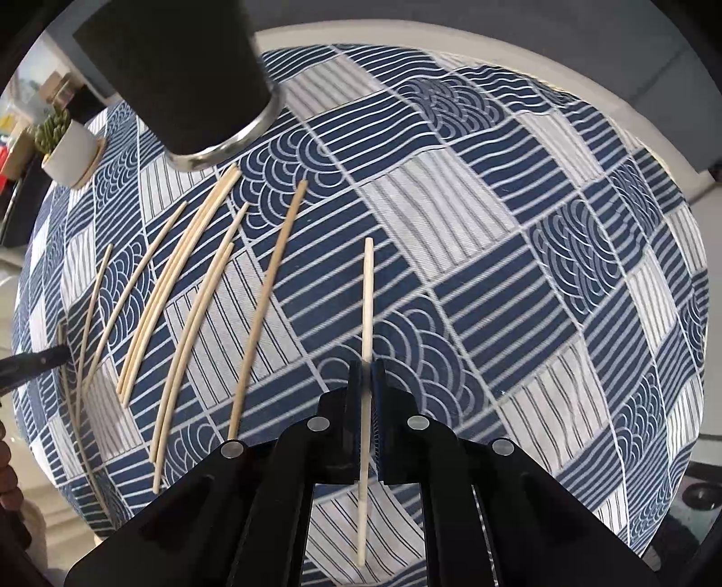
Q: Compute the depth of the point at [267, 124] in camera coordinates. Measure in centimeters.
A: I'd say 17.4 centimeters.
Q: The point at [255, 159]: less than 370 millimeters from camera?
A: yes
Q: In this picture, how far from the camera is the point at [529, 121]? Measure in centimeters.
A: I'd say 16.2 centimeters.
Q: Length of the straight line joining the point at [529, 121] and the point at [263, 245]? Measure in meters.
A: It's about 0.229 meters.
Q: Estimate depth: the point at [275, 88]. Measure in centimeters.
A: 17.3 centimeters, roughly.
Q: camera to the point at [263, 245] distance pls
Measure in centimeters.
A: Approximately 15.6 centimeters.
